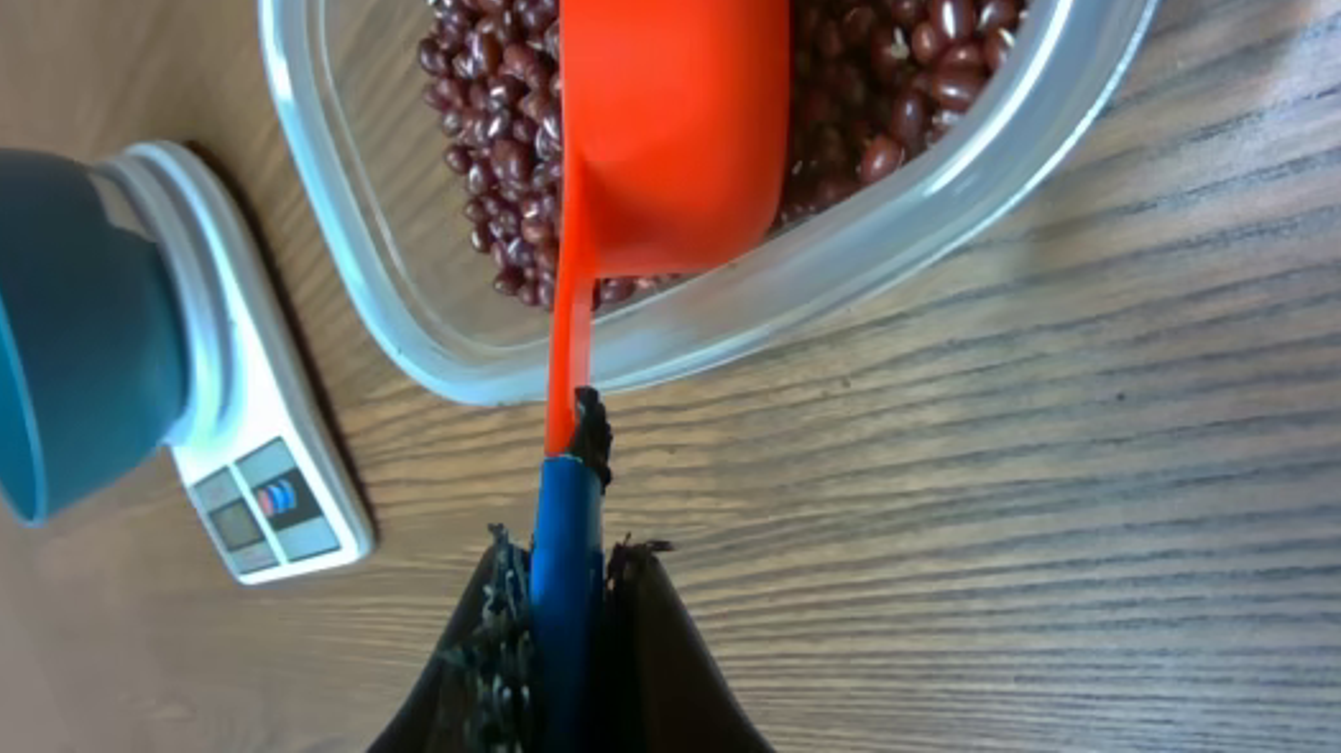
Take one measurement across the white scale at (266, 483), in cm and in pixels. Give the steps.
Actual span: about 20.8 cm
Edges: (129, 150), (305, 572)
Span in pixels = sqrt((305 - 129)^2 + (572 - 150)^2) = 457 px
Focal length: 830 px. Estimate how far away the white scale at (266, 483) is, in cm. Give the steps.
Depth = focal length * actual span / span in pixels = 830 * 20.8 / 457 = 37.8 cm
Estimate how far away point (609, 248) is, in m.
0.117
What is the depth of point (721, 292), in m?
0.122
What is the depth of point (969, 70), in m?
0.119
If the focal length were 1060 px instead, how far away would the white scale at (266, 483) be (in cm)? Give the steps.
Depth = focal length * actual span / span in pixels = 1060 * 20.8 / 457 = 48.2 cm
